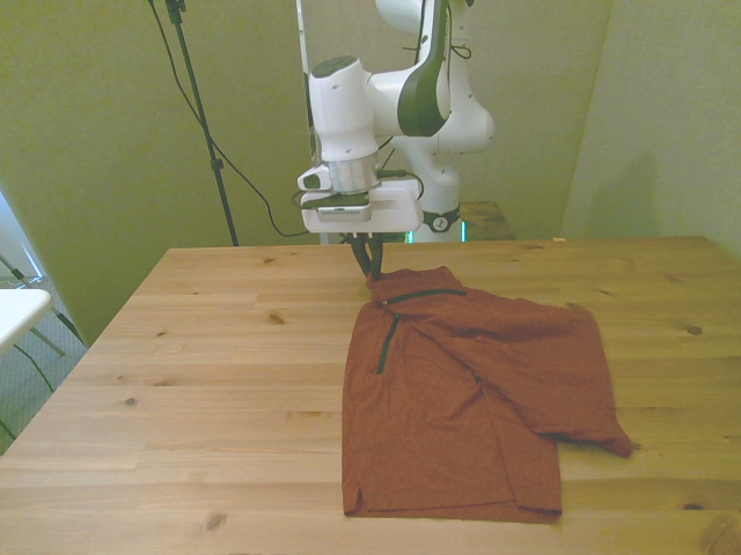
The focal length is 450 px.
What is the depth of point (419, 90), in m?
0.63
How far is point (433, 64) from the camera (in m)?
0.65
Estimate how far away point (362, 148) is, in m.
0.65
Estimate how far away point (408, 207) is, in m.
0.68
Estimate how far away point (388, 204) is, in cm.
69.2
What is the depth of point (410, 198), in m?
0.67
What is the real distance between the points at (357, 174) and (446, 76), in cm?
19.6
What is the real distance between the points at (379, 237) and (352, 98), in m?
0.23
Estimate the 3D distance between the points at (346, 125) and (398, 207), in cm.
14.3
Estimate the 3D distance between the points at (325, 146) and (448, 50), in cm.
25.4
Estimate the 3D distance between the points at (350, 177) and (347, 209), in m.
0.07
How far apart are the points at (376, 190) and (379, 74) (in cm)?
17.3
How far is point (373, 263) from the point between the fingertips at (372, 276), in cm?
3.8
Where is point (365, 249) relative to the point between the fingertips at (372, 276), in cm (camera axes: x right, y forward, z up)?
-1.2, -2.9, 4.7
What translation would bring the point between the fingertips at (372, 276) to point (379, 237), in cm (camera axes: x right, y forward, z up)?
1.1, -4.1, 6.5
